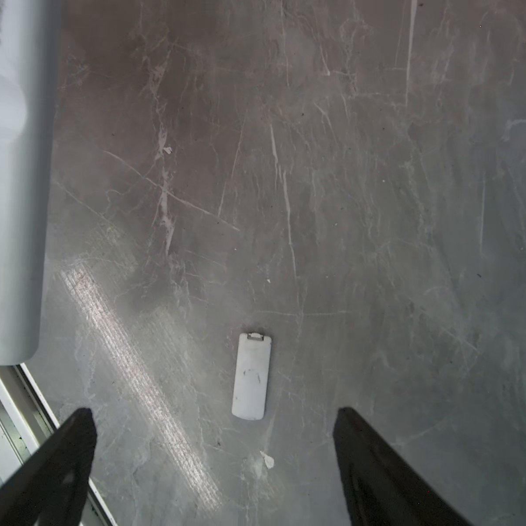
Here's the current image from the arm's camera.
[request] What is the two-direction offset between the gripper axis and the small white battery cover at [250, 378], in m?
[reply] 0.026 to the right, 0.093 down
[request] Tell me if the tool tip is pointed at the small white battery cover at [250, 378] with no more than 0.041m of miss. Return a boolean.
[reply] False
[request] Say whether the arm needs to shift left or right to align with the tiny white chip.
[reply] right
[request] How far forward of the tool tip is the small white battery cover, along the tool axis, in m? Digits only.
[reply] 0.100
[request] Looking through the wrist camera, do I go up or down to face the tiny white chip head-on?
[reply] down
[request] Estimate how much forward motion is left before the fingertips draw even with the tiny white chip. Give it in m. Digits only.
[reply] 0.072
